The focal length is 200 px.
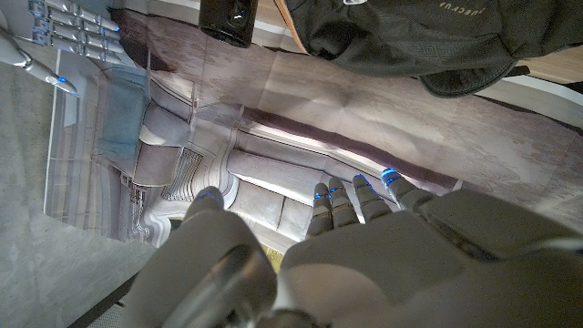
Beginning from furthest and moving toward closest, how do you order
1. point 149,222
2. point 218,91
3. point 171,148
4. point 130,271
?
point 130,271
point 149,222
point 171,148
point 218,91

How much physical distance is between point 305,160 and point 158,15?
61.7 centimetres

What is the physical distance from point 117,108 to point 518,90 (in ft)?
3.937

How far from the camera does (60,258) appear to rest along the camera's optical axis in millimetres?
985

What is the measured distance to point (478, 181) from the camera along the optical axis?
0.474 metres

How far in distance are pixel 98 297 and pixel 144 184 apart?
104.2cm

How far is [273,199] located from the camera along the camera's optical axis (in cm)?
67.8

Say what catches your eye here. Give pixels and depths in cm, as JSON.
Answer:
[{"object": "backpack", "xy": [411, 41], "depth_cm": 26.0}]

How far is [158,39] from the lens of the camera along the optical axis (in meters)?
0.639

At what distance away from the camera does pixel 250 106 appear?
0.597 meters

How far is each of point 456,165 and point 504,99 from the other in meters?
0.148

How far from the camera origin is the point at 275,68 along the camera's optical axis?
1.876 feet

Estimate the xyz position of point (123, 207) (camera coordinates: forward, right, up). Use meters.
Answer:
(0.843, -0.706, -0.128)

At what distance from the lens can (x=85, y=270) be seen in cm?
111.7

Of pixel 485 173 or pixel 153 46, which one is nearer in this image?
pixel 485 173

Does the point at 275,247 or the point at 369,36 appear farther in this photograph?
the point at 275,247

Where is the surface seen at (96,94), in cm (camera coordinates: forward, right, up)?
(80.0, -77.8, 29.0)

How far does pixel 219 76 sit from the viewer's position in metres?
0.639
